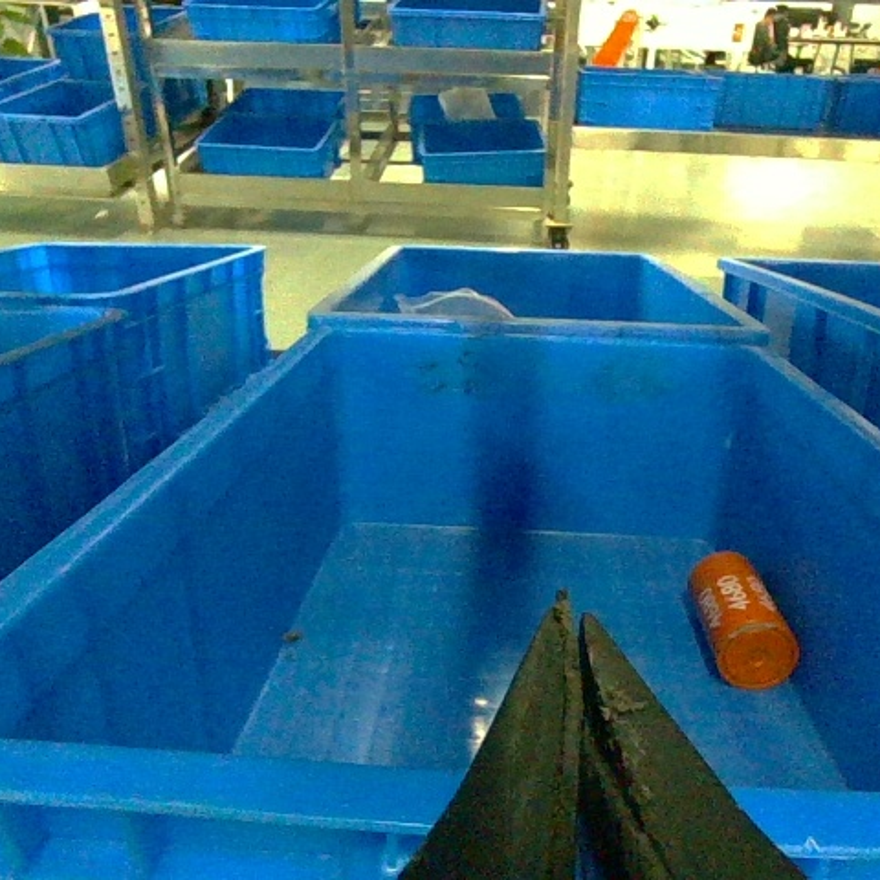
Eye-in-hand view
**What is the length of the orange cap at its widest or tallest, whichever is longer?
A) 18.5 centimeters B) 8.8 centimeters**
B

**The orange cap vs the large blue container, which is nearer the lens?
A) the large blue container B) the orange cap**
A

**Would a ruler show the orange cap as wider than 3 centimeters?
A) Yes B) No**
A

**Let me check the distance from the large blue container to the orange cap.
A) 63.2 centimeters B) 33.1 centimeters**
B

